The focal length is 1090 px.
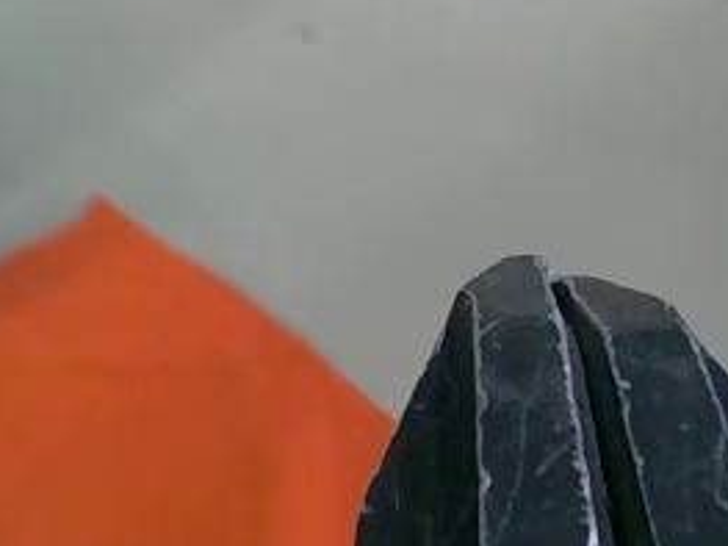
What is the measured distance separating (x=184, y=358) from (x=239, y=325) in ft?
0.04

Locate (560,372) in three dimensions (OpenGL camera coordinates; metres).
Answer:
(0.013, -0.007, -0.073)

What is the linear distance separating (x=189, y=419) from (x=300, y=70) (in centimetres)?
8.7

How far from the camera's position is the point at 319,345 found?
0.586ft

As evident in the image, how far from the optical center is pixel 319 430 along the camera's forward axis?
172 millimetres

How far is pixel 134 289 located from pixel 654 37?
11.8 cm

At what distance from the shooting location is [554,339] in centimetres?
7.6

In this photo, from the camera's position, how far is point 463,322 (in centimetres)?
7.9

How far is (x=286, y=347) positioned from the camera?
18.5 centimetres

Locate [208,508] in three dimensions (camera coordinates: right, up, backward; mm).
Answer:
(-23, -35, -170)

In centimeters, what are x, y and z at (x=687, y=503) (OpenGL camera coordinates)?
(1.9, -1.4, -6.4)

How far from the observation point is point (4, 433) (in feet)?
0.61

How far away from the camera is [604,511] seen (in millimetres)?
64

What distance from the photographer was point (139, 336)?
195 millimetres

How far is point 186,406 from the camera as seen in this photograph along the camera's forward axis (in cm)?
18.4
